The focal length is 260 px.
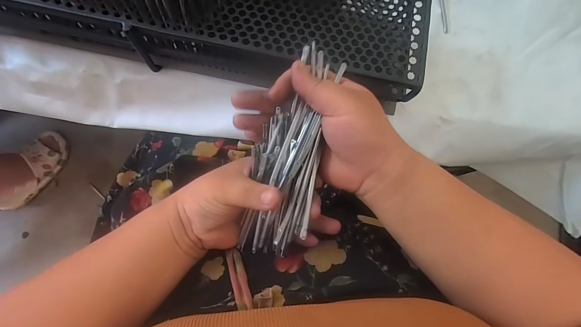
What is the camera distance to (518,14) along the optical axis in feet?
1.362

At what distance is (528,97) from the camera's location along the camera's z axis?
387mm

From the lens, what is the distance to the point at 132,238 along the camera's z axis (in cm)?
22.6

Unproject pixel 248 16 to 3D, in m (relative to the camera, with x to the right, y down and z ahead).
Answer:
(-0.046, -0.160, 0.288)

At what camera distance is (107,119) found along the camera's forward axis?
381mm

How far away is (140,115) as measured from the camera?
1.222 ft

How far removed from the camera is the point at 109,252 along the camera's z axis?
216 millimetres

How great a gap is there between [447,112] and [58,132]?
102.2cm

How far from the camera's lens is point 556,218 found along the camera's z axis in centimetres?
48.9

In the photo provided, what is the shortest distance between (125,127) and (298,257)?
1.040 feet

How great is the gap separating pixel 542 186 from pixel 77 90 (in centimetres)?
77.2

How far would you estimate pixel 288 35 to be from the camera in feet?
0.935

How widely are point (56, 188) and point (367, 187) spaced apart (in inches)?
37.20

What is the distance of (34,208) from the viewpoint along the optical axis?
2.529ft

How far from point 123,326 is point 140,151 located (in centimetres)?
25.7

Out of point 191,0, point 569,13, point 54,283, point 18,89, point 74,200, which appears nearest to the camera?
point 54,283

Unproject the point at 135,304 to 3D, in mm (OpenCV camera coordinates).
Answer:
(-126, 114, 215)

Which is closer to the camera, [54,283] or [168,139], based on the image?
[54,283]

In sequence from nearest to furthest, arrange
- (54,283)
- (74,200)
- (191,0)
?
(54,283) → (191,0) → (74,200)

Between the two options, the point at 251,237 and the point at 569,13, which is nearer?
the point at 251,237

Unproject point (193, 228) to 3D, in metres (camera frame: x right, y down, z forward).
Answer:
(-0.088, 0.059, 0.240)

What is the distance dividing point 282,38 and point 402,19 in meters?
0.135

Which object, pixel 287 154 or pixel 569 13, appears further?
pixel 569 13
